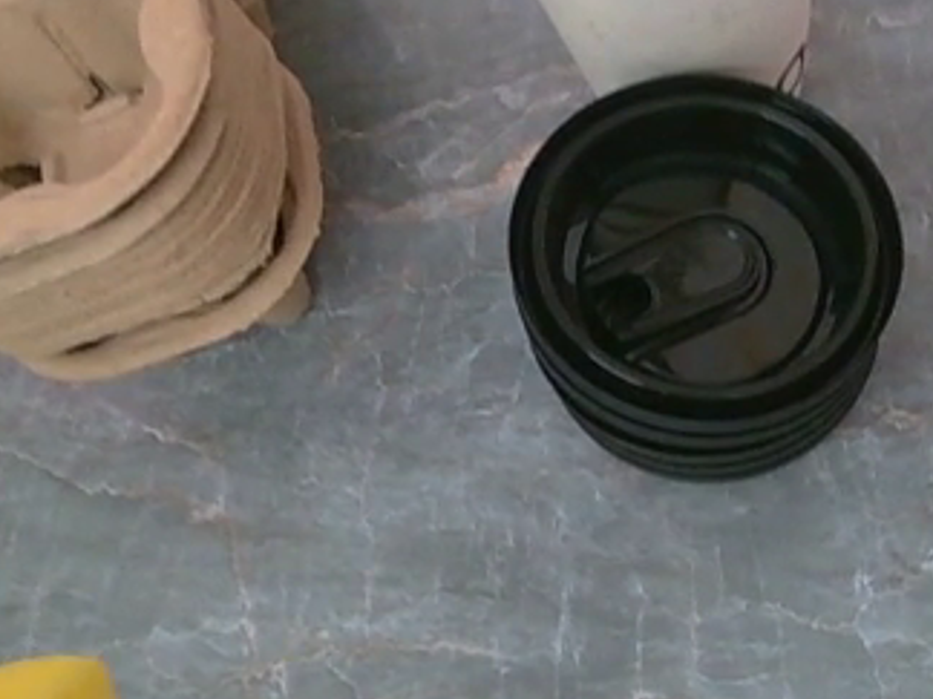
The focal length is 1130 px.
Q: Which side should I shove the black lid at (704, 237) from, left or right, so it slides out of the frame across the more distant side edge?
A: right
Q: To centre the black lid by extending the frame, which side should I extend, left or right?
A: right
